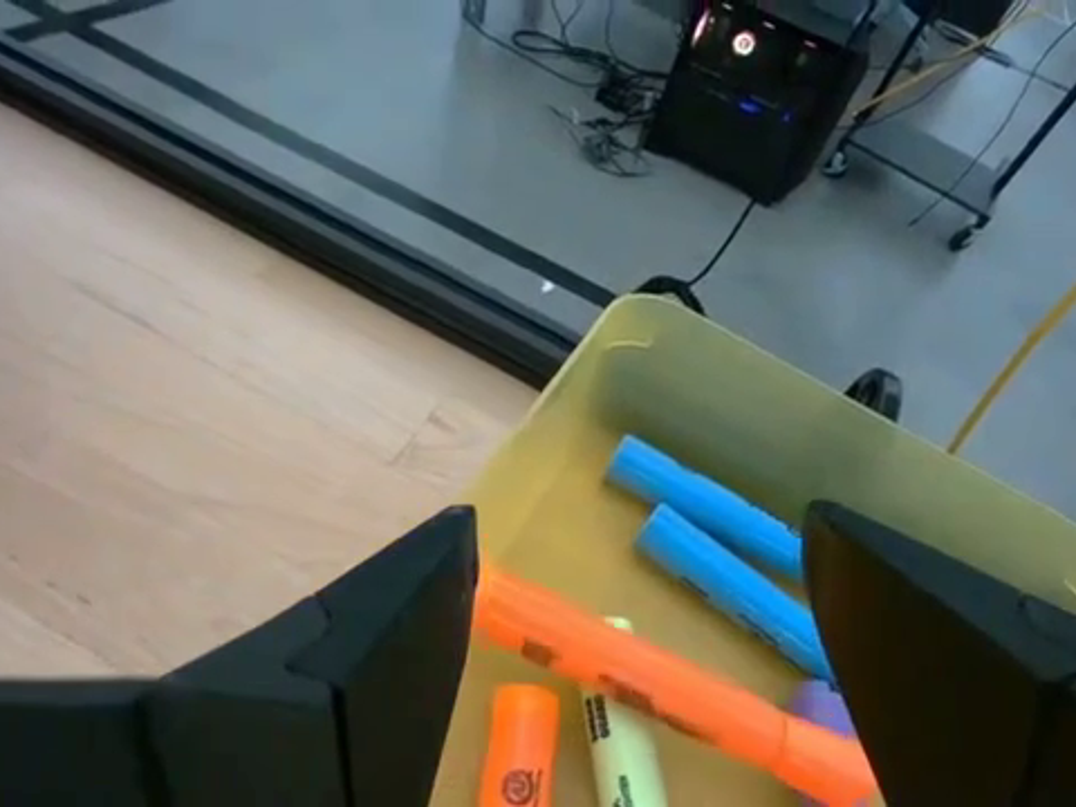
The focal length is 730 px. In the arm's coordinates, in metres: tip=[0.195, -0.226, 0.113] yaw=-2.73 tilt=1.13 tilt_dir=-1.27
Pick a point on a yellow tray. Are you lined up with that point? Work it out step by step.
Yellow tray: pixel (1009, 550)
Spot straight below the gripper: (507, 752)
Offset right in the image ≈ 0.160 m
Offset up in the image ≈ 0.069 m
Image right, in the arm's axes = (cos(yaw), sin(yaw)) = (cos(-2.73), sin(-2.73)) = (-0.916, -0.400)
Image up, in the arm's axes = (-sin(yaw), cos(yaw)) = (0.400, -0.916)
Move = offset right × image right + offset up × image up = 0.160 × (-0.916, -0.400) + 0.069 × (0.400, -0.916) = (-0.119, -0.127) m
Target = tip + move = (0.195, -0.226) + (-0.119, -0.127) = (0.076, -0.353) m
Distance to move = √((-0.119)² + (-0.127)²) = 0.174 m
Lined up (within 0.02 m)? 0.174 ≥ 0.02, so no
